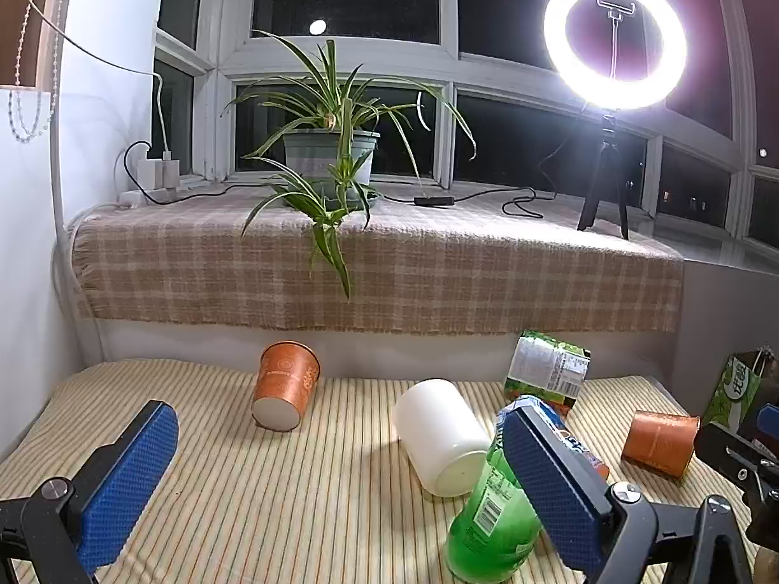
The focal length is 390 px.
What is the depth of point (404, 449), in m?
0.39
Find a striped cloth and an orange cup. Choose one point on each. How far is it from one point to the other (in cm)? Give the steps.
Striped cloth: at (302, 541), depth: about 27.8 cm
Orange cup: at (288, 374), depth: about 42.0 cm
Gap in the image plane: about 11.9 cm
Depth gap = 42.0 - 27.8 = 14.2 cm
Total distance = sqrt(gap in the image plane^2 + depth gap^2) = sqrt(11.9^2 + 14.2^2) = 18.5 cm
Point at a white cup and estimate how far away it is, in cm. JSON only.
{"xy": [439, 432], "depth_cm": 32.0}
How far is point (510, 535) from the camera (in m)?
0.20
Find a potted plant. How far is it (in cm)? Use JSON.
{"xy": [323, 104], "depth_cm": 53.0}
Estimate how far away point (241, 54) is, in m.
1.00
